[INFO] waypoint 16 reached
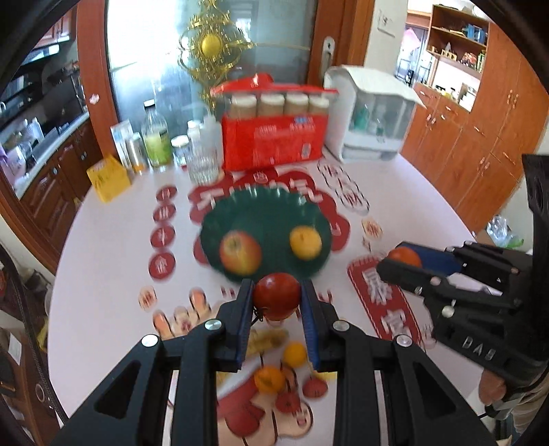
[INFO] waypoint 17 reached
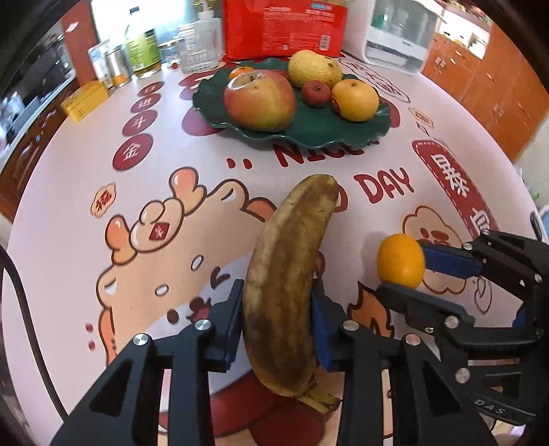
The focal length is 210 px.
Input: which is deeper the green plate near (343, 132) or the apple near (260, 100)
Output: the green plate
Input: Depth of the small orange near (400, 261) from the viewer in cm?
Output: roughly 10.2 centimeters
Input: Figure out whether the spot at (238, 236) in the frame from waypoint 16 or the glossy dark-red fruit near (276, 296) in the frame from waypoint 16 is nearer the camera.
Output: the glossy dark-red fruit near (276, 296) in the frame from waypoint 16
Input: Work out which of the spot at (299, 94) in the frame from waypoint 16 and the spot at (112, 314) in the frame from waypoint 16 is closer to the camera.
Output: the spot at (112, 314) in the frame from waypoint 16
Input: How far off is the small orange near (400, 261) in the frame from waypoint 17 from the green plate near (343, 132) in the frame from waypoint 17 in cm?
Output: roughly 15.2 centimeters
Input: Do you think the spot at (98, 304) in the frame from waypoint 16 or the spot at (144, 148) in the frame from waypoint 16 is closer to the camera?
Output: the spot at (98, 304) in the frame from waypoint 16
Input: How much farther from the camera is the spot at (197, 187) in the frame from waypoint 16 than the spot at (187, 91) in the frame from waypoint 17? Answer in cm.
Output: 22.8 centimeters
